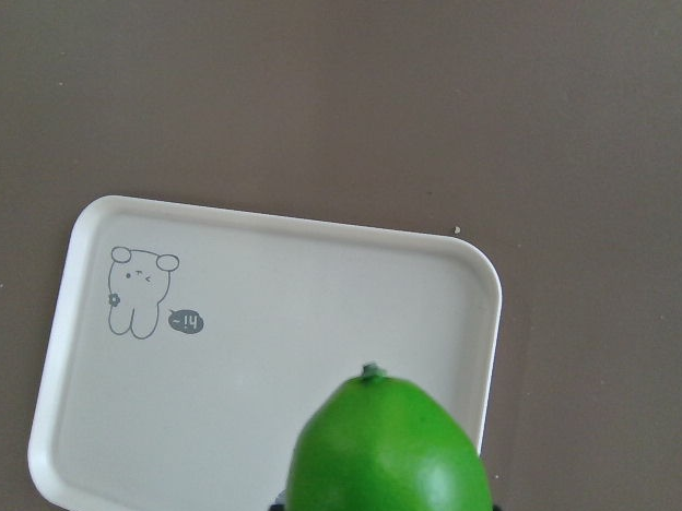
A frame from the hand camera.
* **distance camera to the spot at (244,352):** 334 millimetres
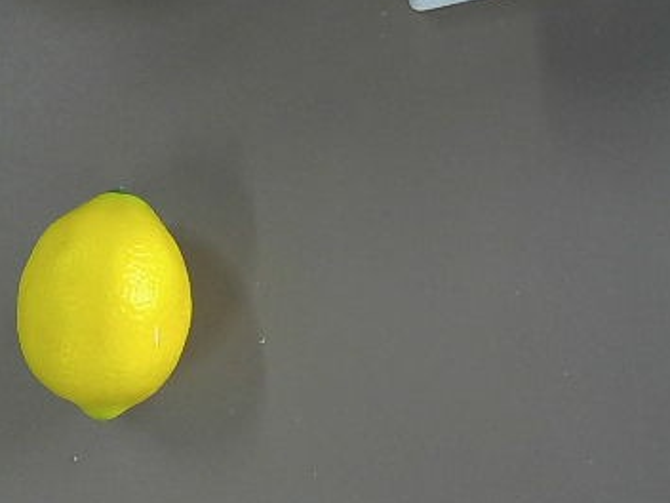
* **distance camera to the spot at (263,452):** 383 millimetres
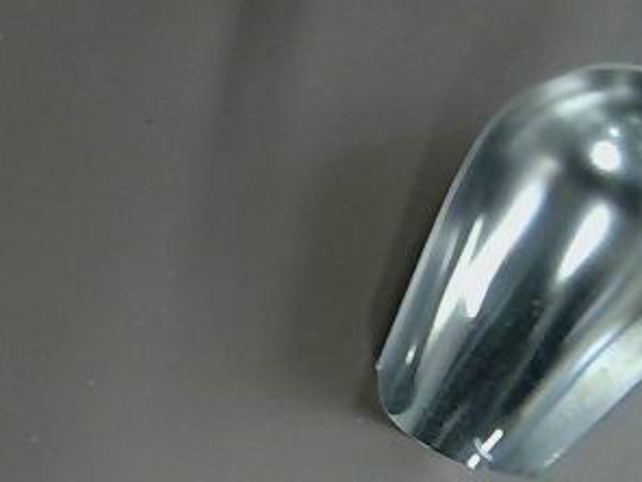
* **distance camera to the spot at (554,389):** 357 millimetres
